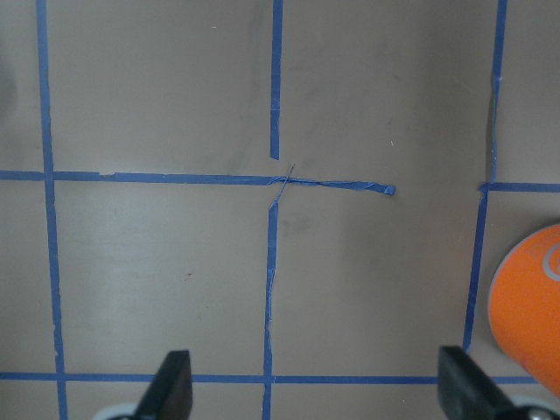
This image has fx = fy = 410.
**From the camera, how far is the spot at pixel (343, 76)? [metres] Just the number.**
0.431

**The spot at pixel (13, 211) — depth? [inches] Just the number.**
17.4

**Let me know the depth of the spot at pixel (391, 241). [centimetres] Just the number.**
46.0

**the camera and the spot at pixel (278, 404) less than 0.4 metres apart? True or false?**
false

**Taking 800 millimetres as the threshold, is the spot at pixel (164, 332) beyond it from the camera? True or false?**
false

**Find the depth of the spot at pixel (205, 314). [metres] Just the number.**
0.467

